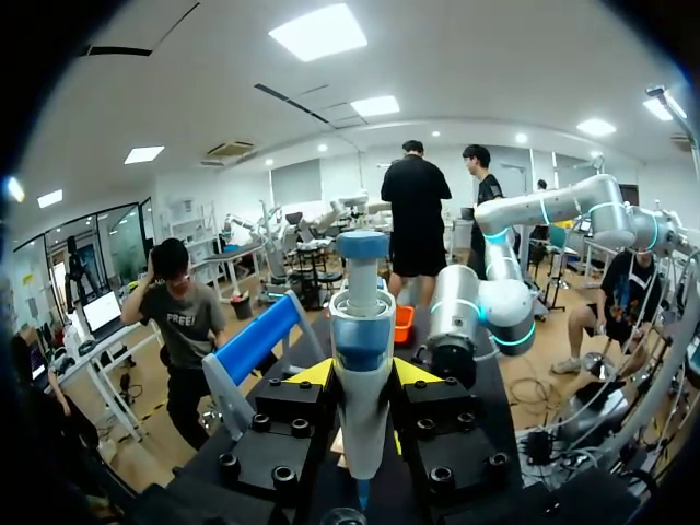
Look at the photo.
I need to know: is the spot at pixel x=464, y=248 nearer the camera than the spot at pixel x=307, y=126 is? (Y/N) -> N
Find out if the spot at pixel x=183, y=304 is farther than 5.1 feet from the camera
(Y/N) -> N
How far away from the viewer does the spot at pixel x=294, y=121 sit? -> 9.4 feet
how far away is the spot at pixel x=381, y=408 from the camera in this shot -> 0.3 feet
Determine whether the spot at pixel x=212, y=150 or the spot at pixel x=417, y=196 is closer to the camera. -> The spot at pixel x=417, y=196
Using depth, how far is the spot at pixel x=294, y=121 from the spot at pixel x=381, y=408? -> 12.3 feet
